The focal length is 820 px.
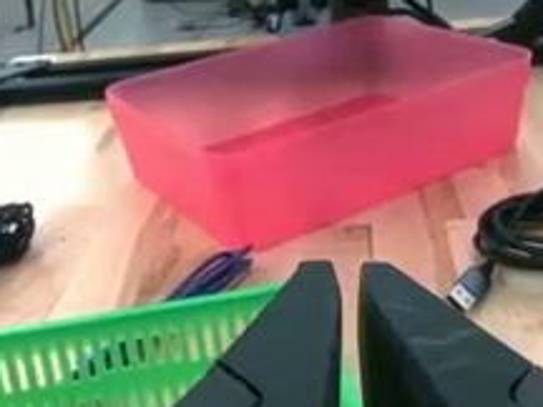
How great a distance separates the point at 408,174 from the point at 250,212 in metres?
0.12

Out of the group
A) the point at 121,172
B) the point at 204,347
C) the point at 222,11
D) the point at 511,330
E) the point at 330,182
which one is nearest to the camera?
the point at 204,347

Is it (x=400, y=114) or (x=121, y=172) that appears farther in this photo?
(x=121, y=172)

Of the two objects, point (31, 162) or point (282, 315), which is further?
point (31, 162)

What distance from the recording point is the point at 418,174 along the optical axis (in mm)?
531

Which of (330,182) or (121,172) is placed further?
(121,172)

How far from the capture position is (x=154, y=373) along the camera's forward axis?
34.5 cm

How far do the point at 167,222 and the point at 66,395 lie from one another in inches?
8.13

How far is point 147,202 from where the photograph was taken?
1.860ft

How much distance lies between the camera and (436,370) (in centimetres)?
7.4

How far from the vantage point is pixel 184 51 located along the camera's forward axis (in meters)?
0.80

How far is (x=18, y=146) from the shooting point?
2.277ft

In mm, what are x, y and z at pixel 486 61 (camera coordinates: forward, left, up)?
(581, -155, 103)

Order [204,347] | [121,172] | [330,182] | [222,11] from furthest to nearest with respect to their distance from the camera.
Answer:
[222,11] → [121,172] → [330,182] → [204,347]

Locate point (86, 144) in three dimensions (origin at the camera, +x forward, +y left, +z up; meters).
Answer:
(0.682, 0.155, 0.050)

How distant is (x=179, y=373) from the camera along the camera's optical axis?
1.135ft

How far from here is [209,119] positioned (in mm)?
620

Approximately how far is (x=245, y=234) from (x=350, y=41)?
242 mm

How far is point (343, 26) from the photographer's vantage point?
2.143 ft

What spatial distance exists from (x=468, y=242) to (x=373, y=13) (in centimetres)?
27.5

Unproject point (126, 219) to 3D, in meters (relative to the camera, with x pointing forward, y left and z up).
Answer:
(0.547, 0.097, -0.011)

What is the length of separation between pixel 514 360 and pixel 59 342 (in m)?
0.29
